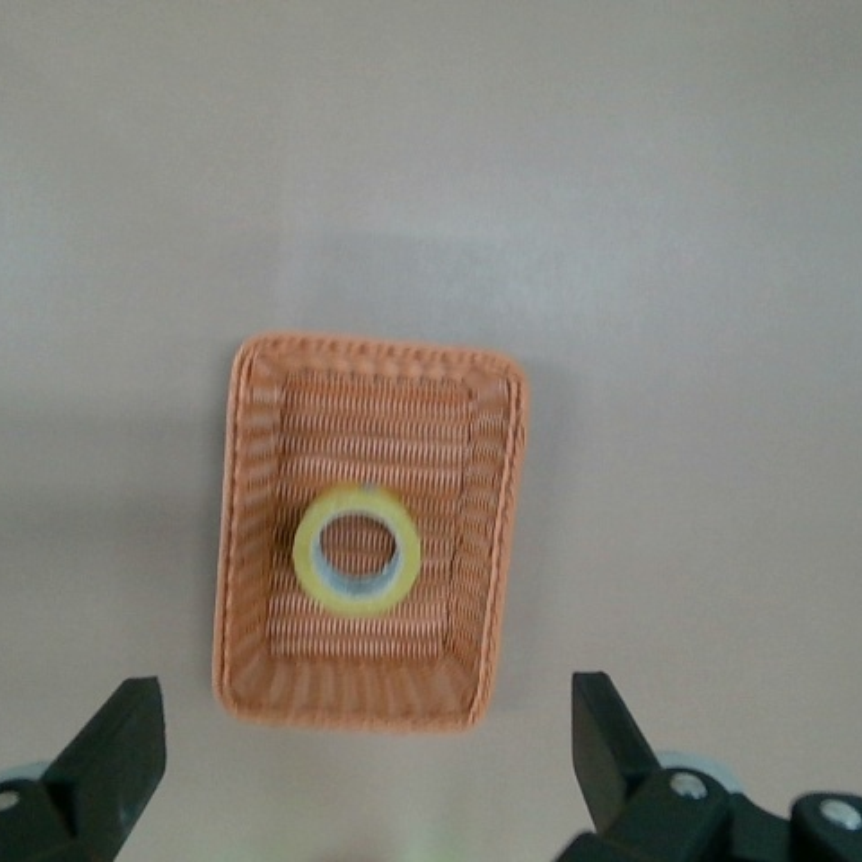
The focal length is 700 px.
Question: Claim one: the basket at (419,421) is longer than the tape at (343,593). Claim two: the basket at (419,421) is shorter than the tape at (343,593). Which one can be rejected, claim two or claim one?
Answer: claim two

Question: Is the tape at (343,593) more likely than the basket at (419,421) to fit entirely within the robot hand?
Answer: yes

